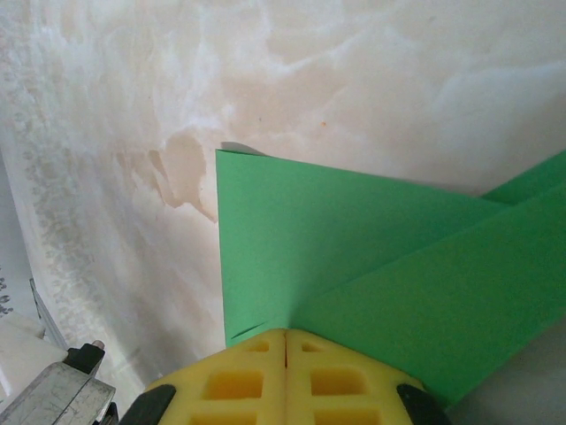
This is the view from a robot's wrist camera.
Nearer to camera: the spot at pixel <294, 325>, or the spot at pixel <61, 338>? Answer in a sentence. I'd say the spot at pixel <294, 325>.
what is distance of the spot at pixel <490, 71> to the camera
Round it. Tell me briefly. 2in from the camera.
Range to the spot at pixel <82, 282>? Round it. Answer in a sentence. That's 11in.
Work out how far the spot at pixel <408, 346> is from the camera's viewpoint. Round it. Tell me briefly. Close to 3in.
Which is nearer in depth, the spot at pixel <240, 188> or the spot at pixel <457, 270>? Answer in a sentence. I'd say the spot at pixel <457, 270>.
